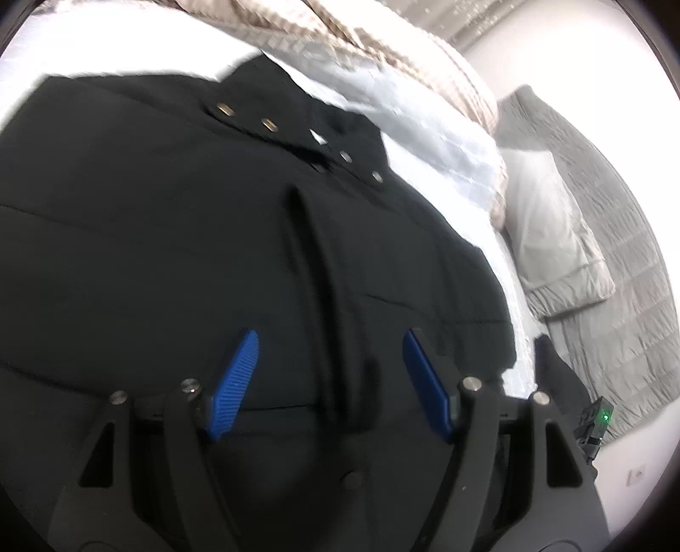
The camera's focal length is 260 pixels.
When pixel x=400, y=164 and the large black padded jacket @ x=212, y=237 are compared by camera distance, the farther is pixel x=400, y=164.
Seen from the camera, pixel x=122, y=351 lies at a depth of 10.2 cm.
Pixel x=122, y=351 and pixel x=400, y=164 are 52.4 cm apart.
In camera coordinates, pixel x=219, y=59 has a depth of 30.6 cm.
